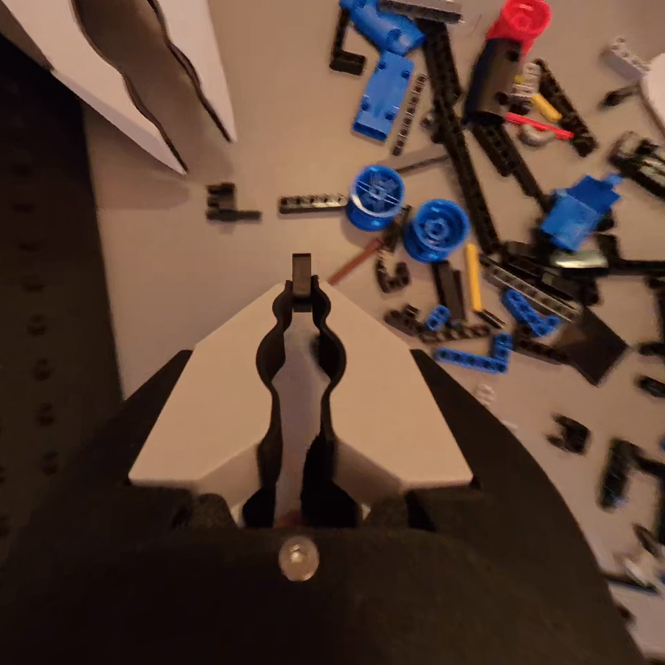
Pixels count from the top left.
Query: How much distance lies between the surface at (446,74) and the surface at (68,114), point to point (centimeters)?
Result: 22.8
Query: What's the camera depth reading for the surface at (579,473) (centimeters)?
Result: 20.5
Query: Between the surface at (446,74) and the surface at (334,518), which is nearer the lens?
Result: surface at (334,518)
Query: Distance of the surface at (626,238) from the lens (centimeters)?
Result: 23.0
